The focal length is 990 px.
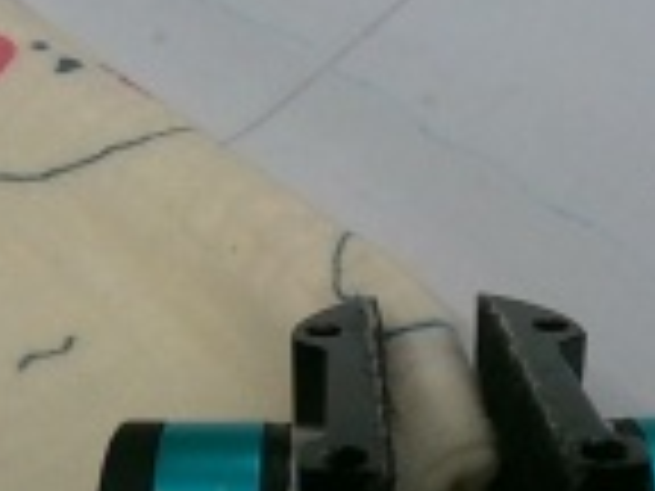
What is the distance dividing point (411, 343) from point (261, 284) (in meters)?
0.02

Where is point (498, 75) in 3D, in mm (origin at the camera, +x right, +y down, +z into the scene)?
(26, -26, 154)

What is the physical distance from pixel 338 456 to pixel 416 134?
0.09 m

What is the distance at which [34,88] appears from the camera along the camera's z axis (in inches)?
5.24

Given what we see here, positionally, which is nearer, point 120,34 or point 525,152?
point 525,152

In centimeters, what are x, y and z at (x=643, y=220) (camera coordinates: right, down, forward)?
(4.3, -0.3, 13.5)

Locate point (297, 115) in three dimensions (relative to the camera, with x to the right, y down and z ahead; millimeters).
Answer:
(-5, -20, 157)

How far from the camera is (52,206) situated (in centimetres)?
11.8

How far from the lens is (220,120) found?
6.27 inches

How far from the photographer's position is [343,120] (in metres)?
0.15

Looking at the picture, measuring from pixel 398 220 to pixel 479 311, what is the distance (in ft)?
0.14

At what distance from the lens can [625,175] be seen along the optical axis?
140 millimetres

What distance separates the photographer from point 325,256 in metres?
0.11

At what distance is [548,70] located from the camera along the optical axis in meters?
0.15

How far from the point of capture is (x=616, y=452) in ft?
0.24

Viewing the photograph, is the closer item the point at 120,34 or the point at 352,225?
the point at 352,225

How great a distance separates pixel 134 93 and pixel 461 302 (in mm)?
51

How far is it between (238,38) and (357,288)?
0.251 ft

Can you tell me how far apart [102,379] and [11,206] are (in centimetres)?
2.9

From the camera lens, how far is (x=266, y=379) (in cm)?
10.0
